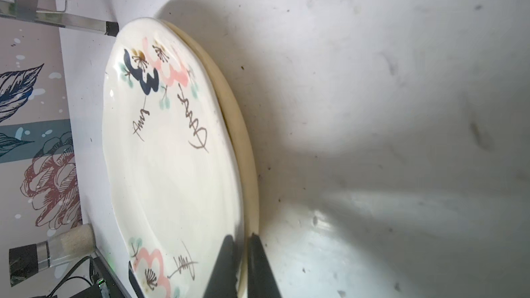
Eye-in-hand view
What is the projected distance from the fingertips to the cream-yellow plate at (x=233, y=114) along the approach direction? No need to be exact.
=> 1 inch
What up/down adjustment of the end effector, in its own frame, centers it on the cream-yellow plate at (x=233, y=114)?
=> up by 0.045 metres
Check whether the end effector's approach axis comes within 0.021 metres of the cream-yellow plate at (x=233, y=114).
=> no
